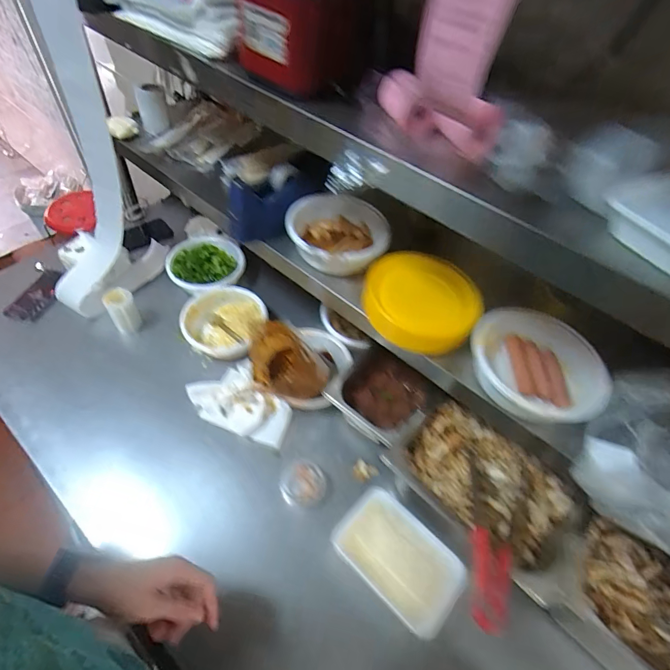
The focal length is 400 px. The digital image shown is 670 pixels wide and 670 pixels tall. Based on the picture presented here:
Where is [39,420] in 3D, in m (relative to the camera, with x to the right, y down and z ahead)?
(-0.538, 0.156, 0.723)

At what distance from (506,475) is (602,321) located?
0.28 m

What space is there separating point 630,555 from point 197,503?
2.326 ft

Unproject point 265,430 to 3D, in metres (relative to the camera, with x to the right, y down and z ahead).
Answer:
(-0.128, 0.176, 0.734)

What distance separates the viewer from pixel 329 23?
486mm

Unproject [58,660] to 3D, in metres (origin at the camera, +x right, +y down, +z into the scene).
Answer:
(-0.211, 0.248, 0.302)

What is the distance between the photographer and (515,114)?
41.8 cm

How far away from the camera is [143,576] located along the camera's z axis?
424 mm

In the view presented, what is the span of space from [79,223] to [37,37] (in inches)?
30.93

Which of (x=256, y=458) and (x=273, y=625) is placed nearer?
(x=273, y=625)

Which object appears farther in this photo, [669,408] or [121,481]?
[121,481]

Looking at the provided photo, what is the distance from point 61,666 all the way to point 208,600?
0.17m

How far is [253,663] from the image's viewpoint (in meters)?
0.53

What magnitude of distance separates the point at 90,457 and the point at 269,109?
0.64m

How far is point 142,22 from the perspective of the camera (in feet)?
1.95

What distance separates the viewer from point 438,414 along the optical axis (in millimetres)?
659

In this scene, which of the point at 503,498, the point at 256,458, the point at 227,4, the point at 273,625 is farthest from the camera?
the point at 256,458

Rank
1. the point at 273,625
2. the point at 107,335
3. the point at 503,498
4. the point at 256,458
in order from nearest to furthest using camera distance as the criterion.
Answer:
the point at 273,625 < the point at 503,498 < the point at 256,458 < the point at 107,335

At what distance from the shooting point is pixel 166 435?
29.61 inches

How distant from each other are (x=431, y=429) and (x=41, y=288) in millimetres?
901

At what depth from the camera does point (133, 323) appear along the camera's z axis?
0.84m

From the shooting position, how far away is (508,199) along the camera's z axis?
410mm

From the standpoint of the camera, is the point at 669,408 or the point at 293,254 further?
the point at 293,254
